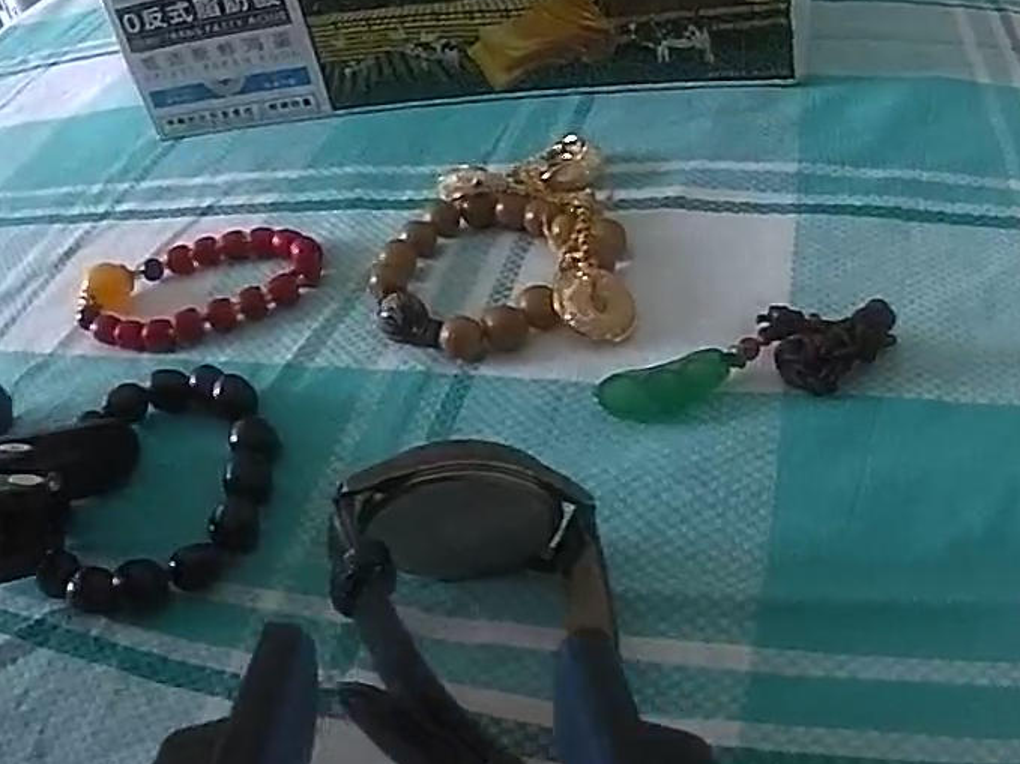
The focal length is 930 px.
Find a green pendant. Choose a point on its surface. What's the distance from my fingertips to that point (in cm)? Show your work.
Where the fingertips would meet: pixel (434, 659), depth ≈ 12.9 cm
Green pendant: pixel (657, 392), depth ≈ 21.2 cm
Forward = object depth - fingertip depth = 21.2 - 12.9 = 8.3 cm
Right of the fingertips ≈ 5.3 cm
Down from the fingertips ≈ -3.9 cm
Distance = sqrt(forward^2 + right^2 + down^2) = sqrt(8.3^2 + 5.3^2 + (-3.9)^2) = 10.6 cm
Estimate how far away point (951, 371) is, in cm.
20.1
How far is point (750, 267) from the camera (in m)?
0.24
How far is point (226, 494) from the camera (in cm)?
22.4
